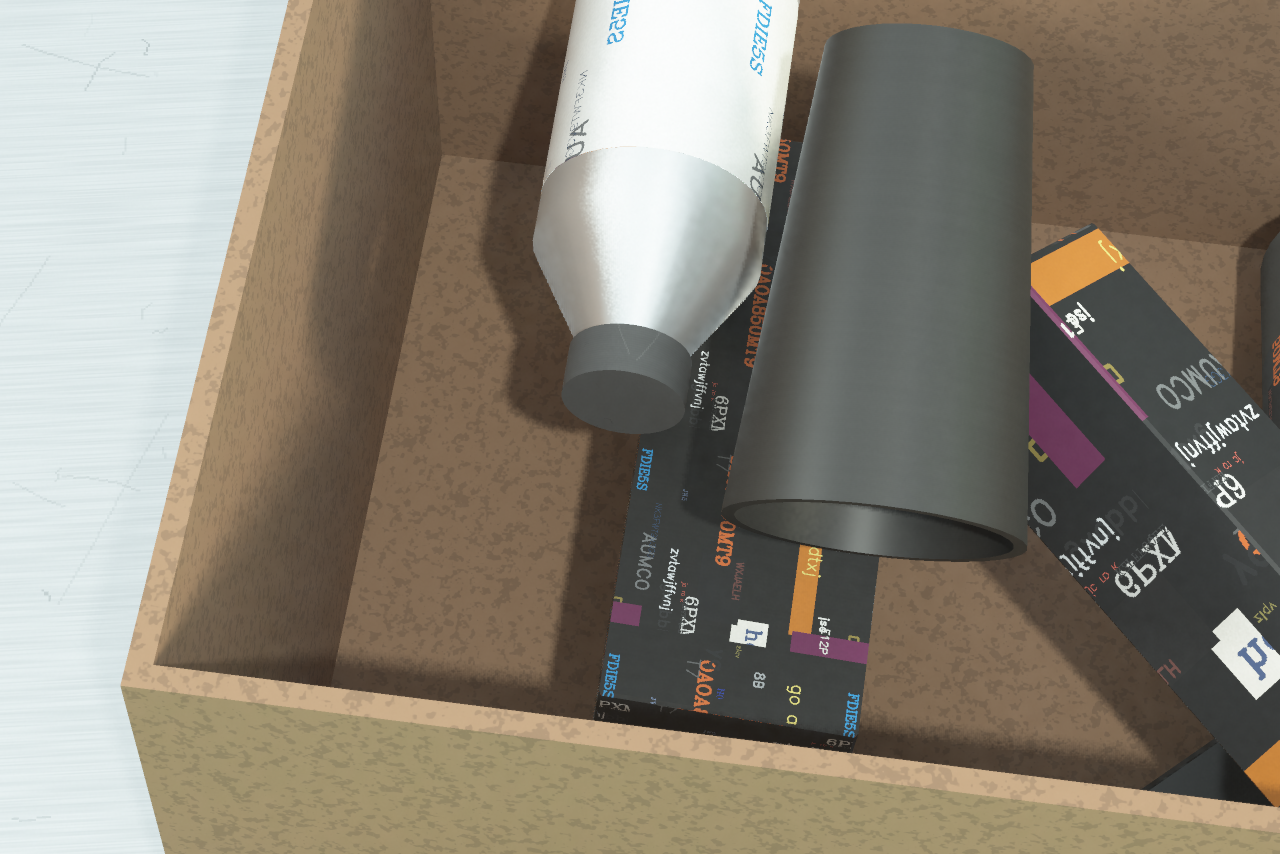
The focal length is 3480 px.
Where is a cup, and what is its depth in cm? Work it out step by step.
Location: (899, 309)
Opposite edges: (872, 555), (899, 23)
Apparent size = sqrt((899 - 872)^2 + (555 - 23)^2) = 533 px
Actual size ≈ 12.4 cm
Distance = focal length * actual size / apparent size = 3480 * 12.4 / 533 = 81.0 cm
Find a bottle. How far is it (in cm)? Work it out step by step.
Location: (659, 191)
Opposite edges: (541, 192), (767, 224)
Apparent size = sqrt((767 - 541)^2 + (224 - 192)^2) = 228 px
Actual size ≈ 5.6 cm
Distance = focal length * actual size / apparent size = 3480 * 5.6 / 228 = 85.5 cm
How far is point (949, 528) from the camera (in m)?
0.801
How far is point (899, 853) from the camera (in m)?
0.713
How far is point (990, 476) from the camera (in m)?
0.754
